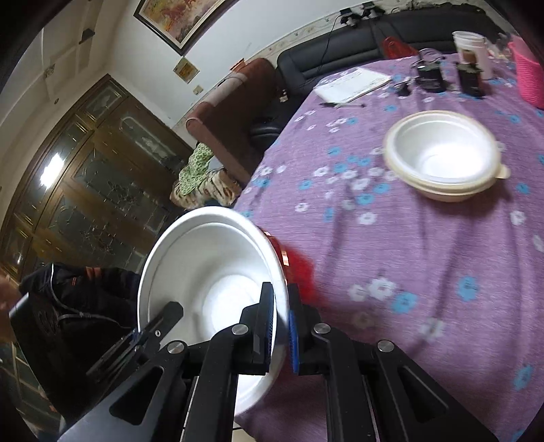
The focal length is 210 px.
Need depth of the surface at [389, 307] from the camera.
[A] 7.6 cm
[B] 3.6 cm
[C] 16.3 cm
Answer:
[C] 16.3 cm
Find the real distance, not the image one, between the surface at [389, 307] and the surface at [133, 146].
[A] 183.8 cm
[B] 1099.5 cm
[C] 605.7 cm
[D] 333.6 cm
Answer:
[D] 333.6 cm
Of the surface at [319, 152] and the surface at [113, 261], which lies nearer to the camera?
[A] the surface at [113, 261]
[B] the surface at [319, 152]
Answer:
[B] the surface at [319, 152]
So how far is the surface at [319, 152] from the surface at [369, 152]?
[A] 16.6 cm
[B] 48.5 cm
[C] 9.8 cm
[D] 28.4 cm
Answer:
[C] 9.8 cm
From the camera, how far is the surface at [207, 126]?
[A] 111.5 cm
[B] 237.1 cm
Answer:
[A] 111.5 cm
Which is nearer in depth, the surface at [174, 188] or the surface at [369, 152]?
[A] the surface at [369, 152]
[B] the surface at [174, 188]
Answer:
[A] the surface at [369, 152]
